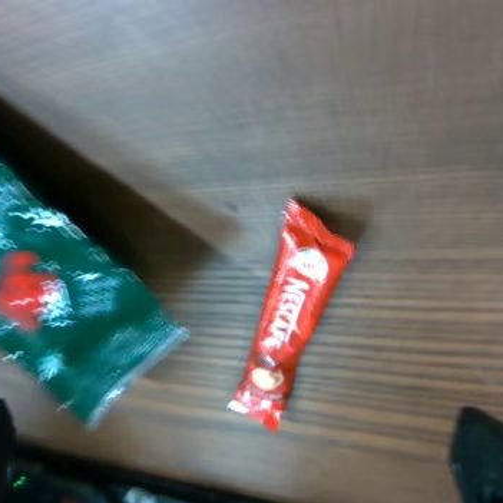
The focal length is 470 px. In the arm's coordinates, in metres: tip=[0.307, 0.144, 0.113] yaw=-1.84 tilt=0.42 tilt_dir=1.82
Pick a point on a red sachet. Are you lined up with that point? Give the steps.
Red sachet: pixel (314, 251)
Going straight down, the gripper lands at: (343, 176)
Gap right in the picture: about -0.006 m
Gap up in the picture: about -0.033 m
Picture right, in the arm's axes = (cos(yaw), sin(yaw)) = (cos(-1.84), sin(-1.84)) = (-0.266, -0.964)
Picture up, in the arm's axes = (-sin(yaw), cos(yaw)) = (0.964, -0.266)
Move = gap right * picture right + gap up * picture up = -0.006 * (-0.266, -0.964) + (-0.033) * (0.964, -0.266) = (-0.030, 0.015) m
Target = tip + move = (0.307, 0.144) + (-0.030, 0.015) = (0.277, 0.159) m
Distance to move = sqrt((-0.030)^2 + 0.015^2) = 0.034 m
Lined up (within 0.02 m)? 0.034 >= 0.02, so no
